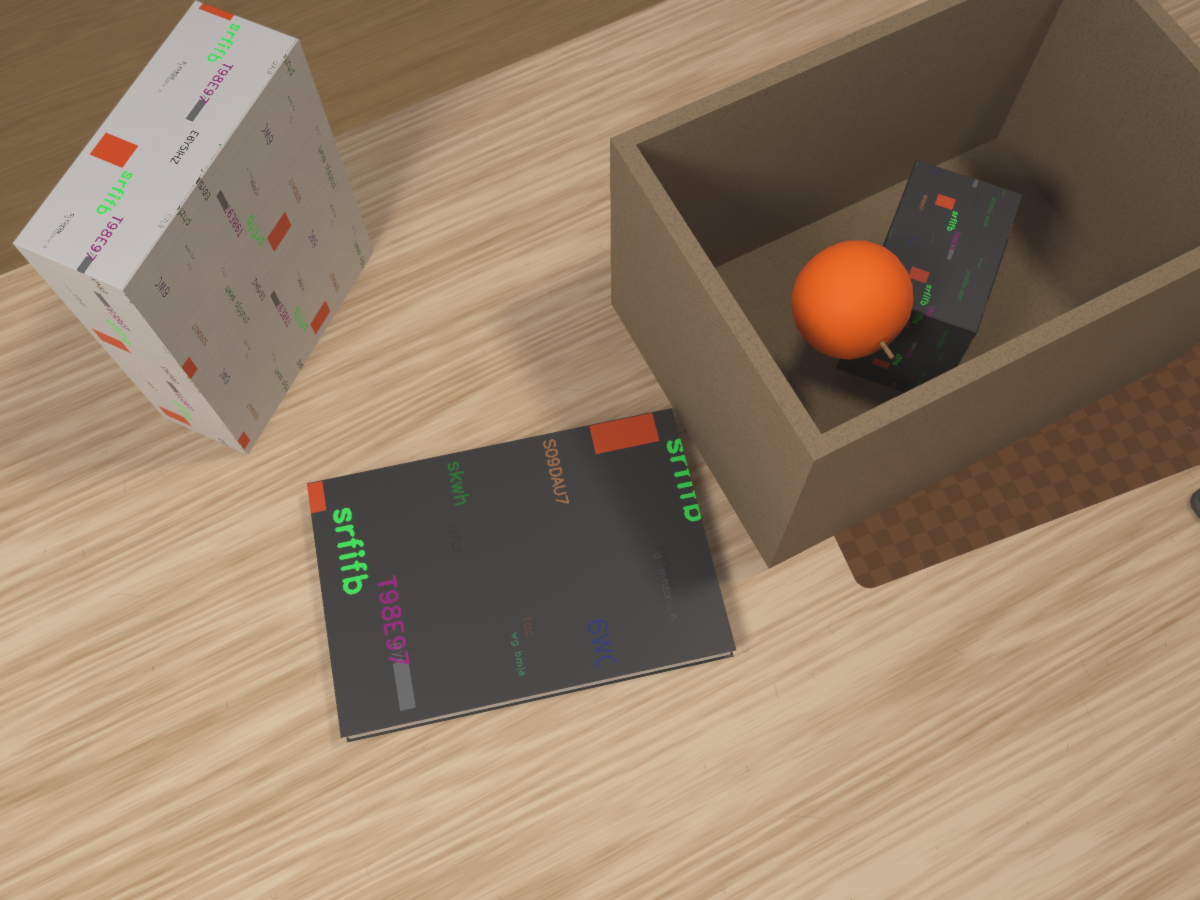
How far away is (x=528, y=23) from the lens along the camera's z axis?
6.663 ft

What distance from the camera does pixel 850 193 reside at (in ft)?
2.518

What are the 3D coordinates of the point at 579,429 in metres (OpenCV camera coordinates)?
(-0.012, -0.012, 0.709)

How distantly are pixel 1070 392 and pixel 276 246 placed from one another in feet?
1.489

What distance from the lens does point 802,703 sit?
662 mm

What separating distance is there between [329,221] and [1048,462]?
0.455 meters

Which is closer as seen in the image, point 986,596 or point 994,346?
point 986,596

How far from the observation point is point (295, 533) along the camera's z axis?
70.4 centimetres

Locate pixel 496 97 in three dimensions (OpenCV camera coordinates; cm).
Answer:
(-7.2, -24.6, 82.4)

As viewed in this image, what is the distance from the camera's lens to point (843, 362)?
28.61 inches

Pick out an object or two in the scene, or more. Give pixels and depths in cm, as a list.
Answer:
- book (514,574): 67.5 cm

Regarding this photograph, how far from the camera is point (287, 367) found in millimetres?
726

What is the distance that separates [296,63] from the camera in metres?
0.599

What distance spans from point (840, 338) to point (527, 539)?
0.212 meters

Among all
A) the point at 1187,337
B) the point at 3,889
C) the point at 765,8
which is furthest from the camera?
the point at 765,8

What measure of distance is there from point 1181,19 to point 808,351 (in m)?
0.388

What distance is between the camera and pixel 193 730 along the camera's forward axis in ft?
2.167

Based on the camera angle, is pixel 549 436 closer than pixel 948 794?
No
